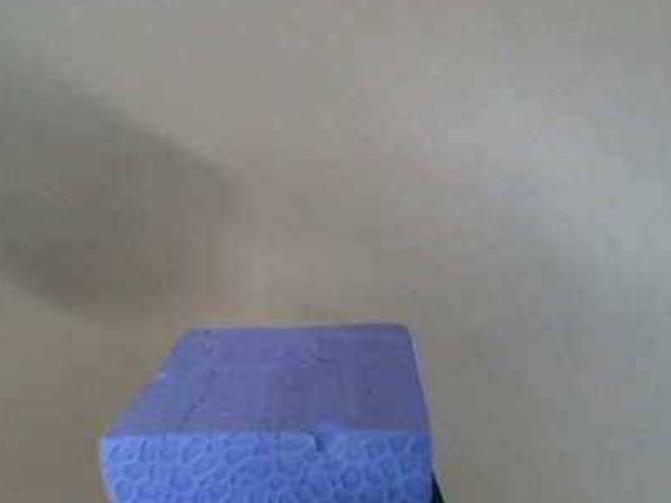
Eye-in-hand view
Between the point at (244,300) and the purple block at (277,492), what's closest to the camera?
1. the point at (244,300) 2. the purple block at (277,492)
2
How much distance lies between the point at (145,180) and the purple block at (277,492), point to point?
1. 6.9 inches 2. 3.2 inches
1
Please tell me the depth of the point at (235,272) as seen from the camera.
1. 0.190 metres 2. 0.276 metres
2
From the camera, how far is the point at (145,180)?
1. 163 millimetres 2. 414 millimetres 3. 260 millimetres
3
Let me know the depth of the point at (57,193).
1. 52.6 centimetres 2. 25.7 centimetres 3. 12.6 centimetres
2
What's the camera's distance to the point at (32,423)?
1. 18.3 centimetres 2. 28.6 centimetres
2
